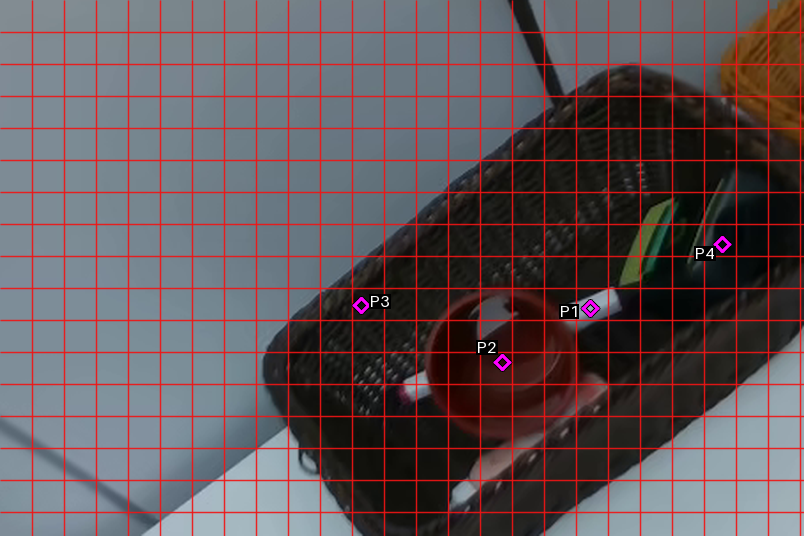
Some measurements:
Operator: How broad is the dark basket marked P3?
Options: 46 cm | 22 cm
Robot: 22 cm
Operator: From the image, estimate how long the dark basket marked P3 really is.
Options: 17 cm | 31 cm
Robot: 31 cm
